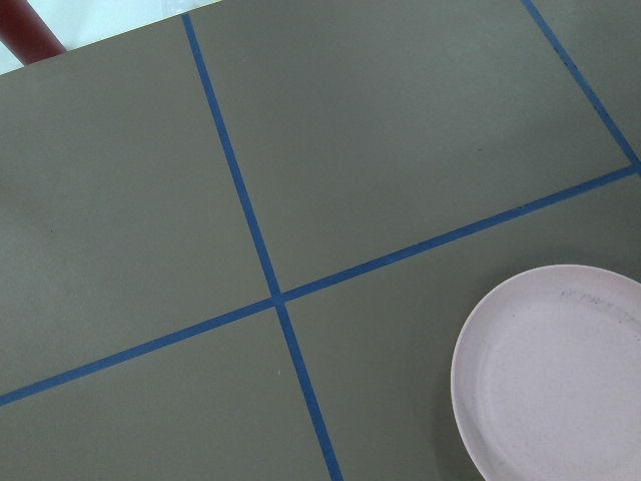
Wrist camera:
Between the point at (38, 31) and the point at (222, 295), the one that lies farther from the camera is the point at (38, 31).
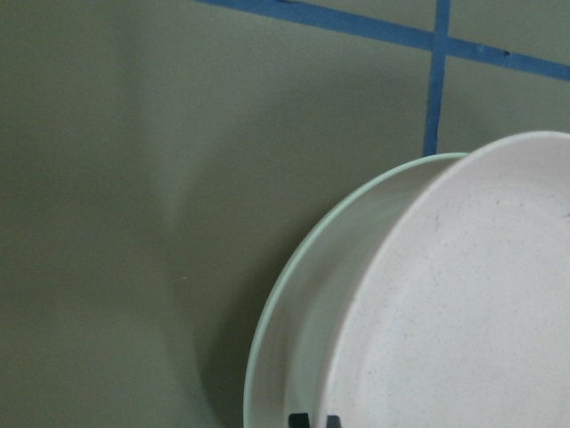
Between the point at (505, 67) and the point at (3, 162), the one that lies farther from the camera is the point at (505, 67).
